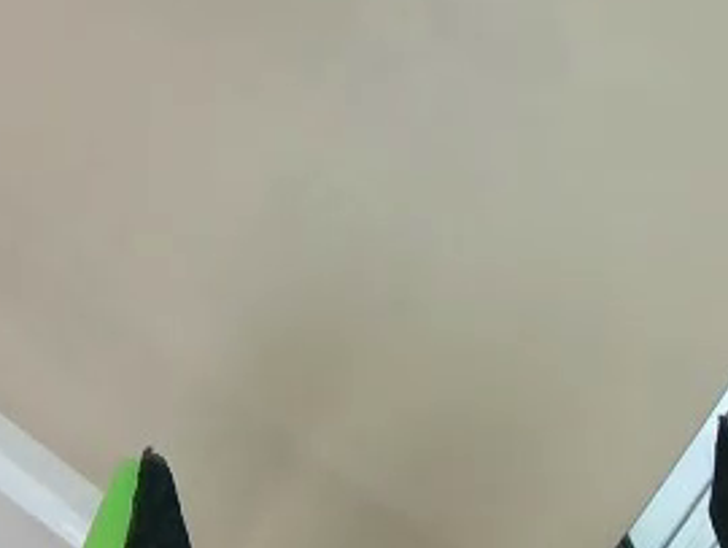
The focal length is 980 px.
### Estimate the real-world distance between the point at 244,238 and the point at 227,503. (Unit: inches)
~5.0 inches

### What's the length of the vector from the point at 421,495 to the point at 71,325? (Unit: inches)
~7.3 inches

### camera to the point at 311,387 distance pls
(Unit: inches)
~17.9 inches

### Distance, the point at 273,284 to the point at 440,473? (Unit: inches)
~4.7 inches

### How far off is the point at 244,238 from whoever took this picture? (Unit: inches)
~17.7 inches

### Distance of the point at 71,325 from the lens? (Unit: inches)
~17.7 inches

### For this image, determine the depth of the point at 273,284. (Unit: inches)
~17.8 inches

